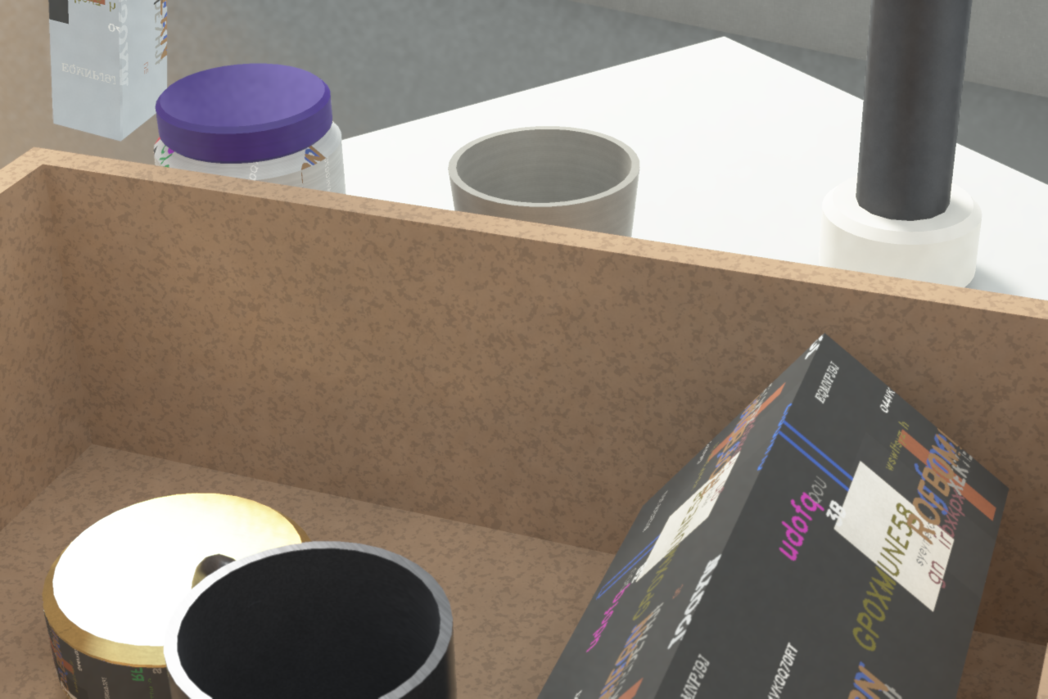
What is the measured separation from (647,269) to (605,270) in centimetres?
1.4

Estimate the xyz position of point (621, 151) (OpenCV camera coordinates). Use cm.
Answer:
(3.6, -7.3, 65.0)

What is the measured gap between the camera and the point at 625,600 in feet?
1.567

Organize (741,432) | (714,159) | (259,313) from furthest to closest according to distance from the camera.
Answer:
(714,159) → (259,313) → (741,432)

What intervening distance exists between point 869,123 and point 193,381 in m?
0.303

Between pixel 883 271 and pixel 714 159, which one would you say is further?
pixel 714 159

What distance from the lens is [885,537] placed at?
0.461 metres

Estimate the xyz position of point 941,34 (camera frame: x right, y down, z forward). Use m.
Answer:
(0.167, -0.126, 0.710)

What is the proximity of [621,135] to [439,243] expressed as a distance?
1.201 feet

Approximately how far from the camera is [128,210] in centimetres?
61.2

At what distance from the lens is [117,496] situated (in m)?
0.645

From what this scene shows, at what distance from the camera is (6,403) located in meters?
0.619

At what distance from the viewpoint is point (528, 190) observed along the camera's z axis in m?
0.676

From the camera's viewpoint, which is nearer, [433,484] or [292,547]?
[292,547]

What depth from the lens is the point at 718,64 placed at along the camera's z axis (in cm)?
100.3

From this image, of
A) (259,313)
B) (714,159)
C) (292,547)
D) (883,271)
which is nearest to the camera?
(292,547)

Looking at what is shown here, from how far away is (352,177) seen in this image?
2.900 feet

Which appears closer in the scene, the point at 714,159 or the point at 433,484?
the point at 433,484

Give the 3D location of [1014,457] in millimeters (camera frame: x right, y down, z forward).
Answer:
(148, 33, 533)

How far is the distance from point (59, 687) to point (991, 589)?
29.5 centimetres

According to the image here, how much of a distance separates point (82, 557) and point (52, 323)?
4.52 inches

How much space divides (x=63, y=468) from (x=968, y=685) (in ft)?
1.096

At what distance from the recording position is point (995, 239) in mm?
810
